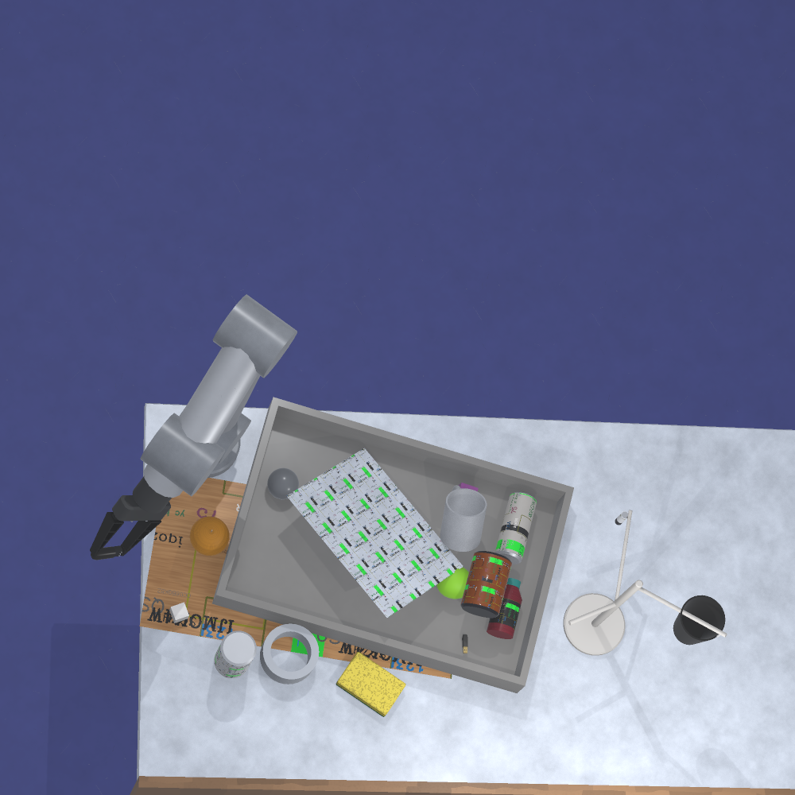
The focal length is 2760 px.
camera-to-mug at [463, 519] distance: 16.9 feet
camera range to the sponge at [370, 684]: 16.9 feet
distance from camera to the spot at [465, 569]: 17.1 feet
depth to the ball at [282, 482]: 17.0 feet
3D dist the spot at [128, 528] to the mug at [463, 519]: 3.6 feet
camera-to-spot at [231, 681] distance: 16.8 feet
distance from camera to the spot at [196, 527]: 16.9 feet
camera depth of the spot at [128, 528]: 19.6 feet
